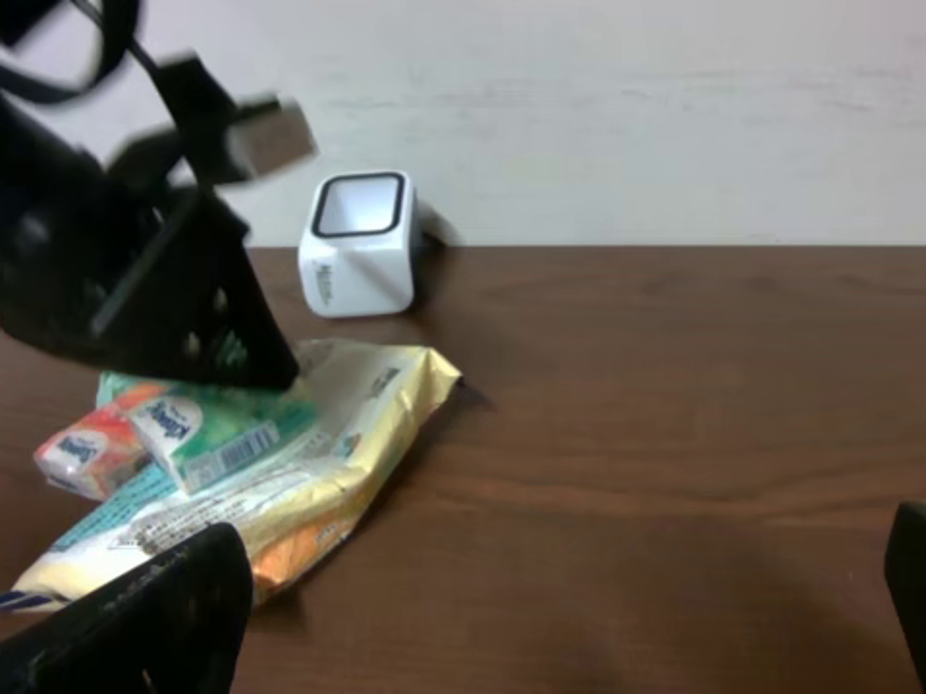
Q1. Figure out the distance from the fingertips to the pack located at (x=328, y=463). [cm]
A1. 23.9 cm

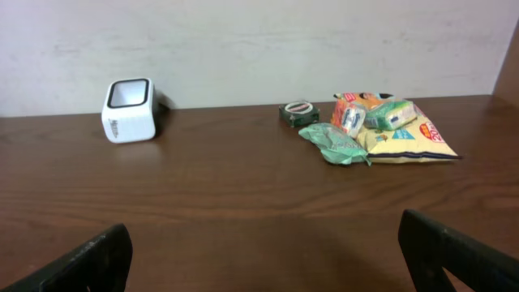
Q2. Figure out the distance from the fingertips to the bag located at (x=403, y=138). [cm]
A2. 35.5 cm

